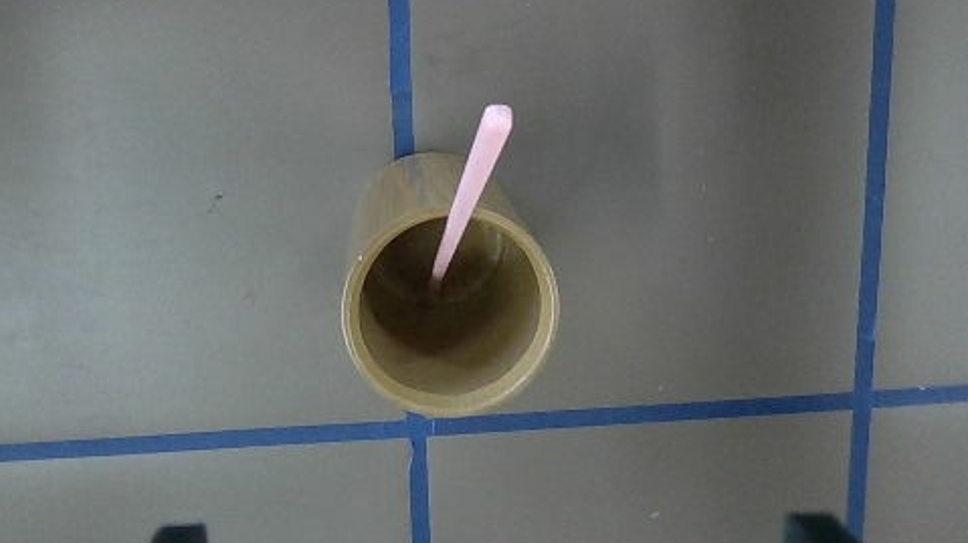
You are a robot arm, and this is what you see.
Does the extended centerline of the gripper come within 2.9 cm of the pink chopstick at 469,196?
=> nope
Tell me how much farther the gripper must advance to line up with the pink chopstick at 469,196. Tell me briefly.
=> The pink chopstick at 469,196: 15.6 cm.
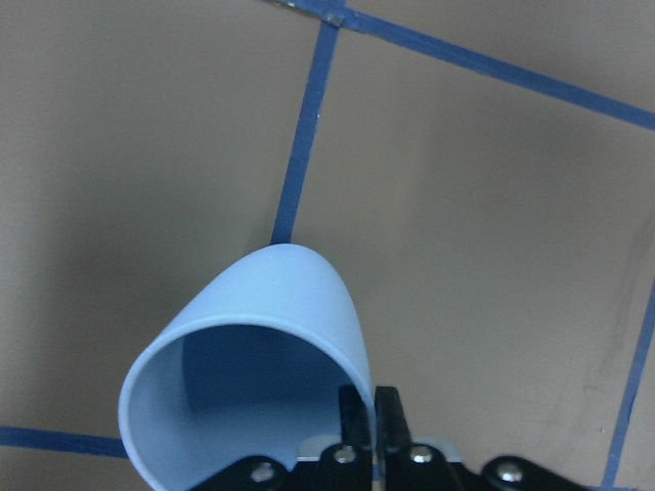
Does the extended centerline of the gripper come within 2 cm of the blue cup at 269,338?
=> nope
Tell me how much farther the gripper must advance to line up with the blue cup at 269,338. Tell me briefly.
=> The blue cup at 269,338: 8.1 cm.
